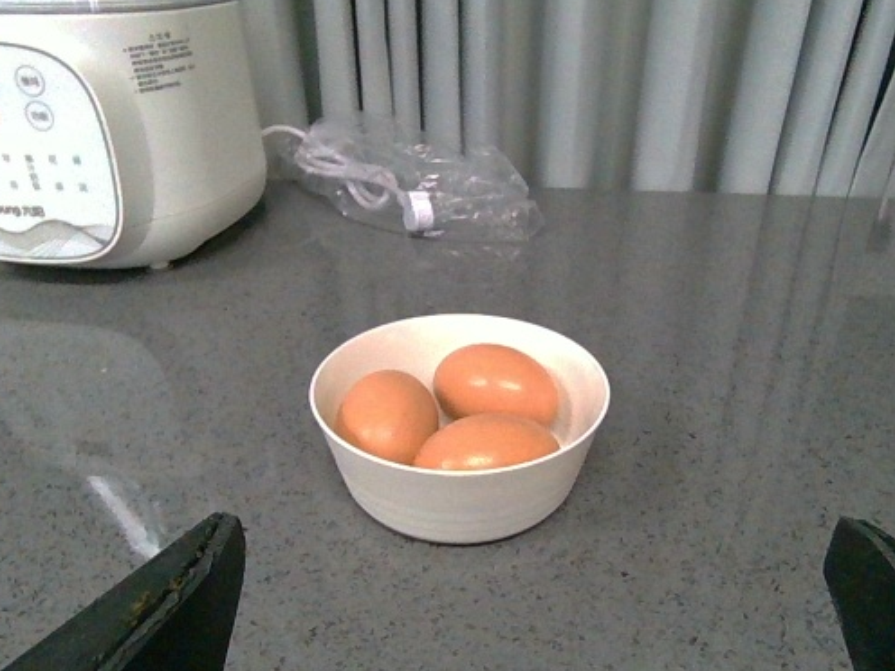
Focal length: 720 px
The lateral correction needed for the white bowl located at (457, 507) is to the left.
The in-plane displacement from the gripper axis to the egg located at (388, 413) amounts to 38mm left and 84mm down.
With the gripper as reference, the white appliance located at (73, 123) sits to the left.
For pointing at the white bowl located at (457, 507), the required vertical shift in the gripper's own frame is down.
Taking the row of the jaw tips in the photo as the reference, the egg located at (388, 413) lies above it.
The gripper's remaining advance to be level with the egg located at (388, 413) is 161mm.
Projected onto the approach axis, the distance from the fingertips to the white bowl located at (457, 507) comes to 119mm.
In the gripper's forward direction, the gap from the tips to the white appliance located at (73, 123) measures 356mm.
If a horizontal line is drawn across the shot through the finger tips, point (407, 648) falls below it.
